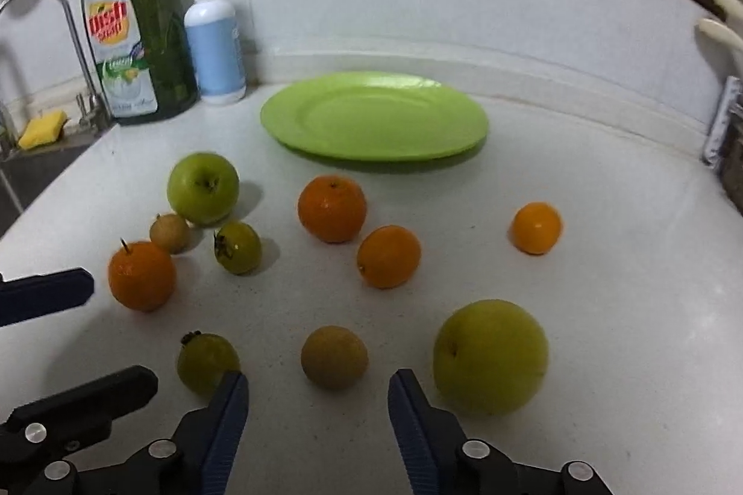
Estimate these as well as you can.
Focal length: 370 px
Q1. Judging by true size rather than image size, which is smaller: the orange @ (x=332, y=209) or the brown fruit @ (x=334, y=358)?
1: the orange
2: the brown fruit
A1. 2

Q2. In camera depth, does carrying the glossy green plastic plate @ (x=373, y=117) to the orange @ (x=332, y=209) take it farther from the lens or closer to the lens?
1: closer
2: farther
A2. 1

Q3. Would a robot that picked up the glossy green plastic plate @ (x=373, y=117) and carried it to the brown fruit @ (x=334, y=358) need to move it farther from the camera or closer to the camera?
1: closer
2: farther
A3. 1

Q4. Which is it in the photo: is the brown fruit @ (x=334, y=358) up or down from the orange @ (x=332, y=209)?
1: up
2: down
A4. 2

